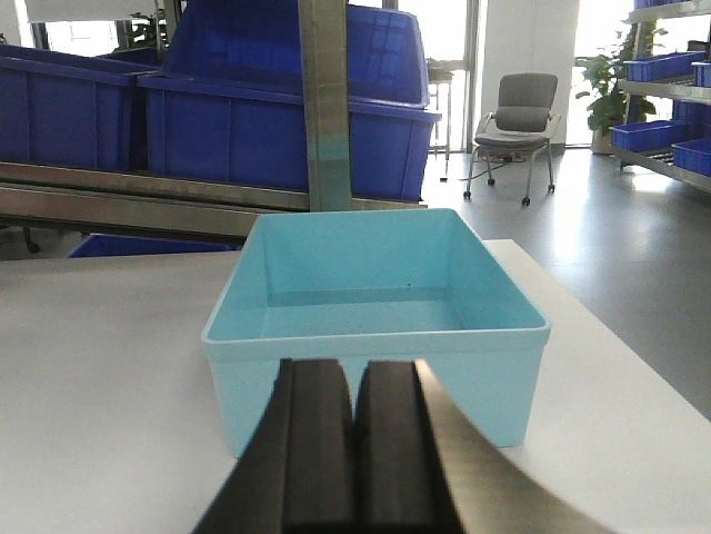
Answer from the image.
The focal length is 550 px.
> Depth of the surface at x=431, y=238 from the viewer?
about 66.8 cm
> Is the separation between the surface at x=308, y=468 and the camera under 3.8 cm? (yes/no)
no
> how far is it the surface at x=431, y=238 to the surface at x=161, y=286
about 35.1 cm
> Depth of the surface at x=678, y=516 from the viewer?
about 36.0 cm
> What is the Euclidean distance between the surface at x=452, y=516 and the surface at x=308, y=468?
about 2.2 cm
